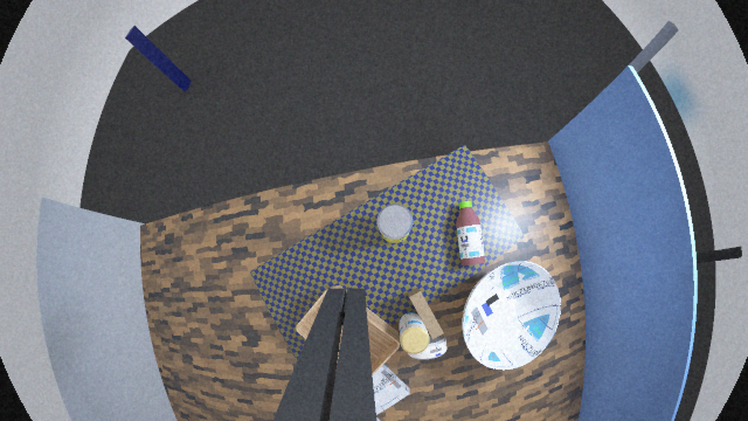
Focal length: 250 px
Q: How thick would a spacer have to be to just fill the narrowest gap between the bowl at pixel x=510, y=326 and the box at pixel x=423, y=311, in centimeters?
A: approximately 3.9 cm
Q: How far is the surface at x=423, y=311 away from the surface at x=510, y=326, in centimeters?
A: approximately 24.2 cm
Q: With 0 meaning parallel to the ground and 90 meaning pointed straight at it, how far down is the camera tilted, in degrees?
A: approximately 78°
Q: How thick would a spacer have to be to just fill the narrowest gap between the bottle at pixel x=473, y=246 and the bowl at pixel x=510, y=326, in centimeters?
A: approximately 2.7 cm
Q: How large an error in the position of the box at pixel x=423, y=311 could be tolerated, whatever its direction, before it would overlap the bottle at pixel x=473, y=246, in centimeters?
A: approximately 10.6 cm
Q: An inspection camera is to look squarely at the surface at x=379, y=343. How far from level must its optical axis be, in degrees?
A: approximately 90°
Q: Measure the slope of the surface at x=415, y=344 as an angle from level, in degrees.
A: approximately 1°
